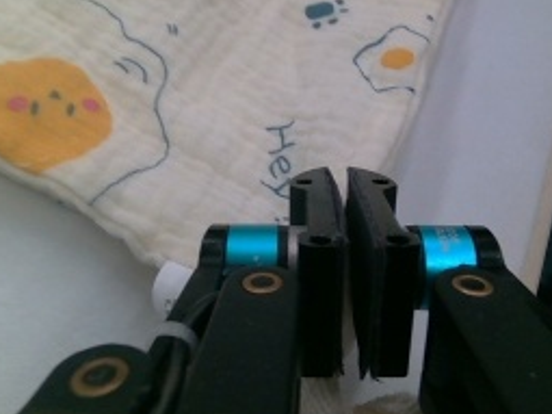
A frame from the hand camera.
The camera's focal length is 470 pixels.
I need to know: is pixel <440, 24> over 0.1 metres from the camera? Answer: yep
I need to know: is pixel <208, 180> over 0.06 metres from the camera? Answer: yep
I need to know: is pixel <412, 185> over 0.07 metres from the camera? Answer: yep
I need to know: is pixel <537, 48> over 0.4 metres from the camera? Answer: nope
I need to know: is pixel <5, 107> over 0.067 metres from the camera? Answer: yep
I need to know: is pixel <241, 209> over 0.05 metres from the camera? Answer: yep
